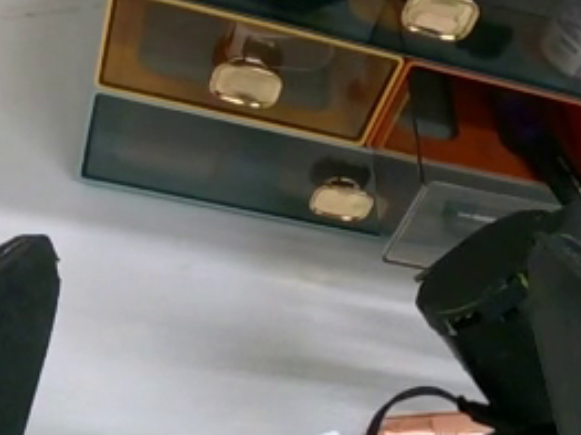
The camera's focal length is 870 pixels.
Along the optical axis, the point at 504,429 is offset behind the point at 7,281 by 7.3 in.
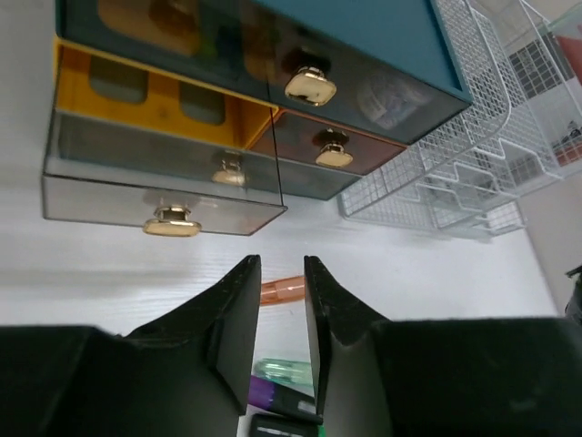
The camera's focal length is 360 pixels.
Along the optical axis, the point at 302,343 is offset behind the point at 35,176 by 3.3 in.
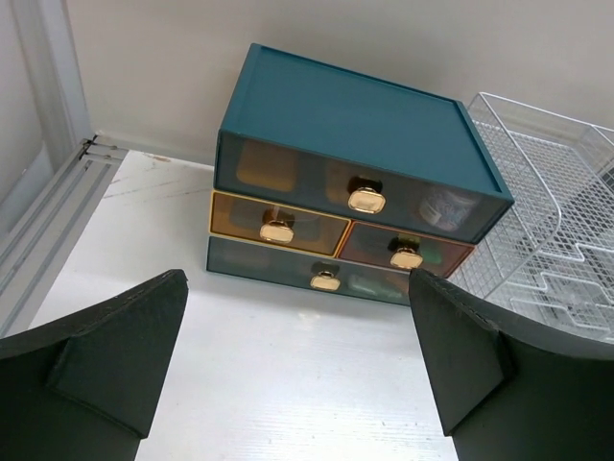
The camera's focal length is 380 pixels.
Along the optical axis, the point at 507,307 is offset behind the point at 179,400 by 9.0 in.
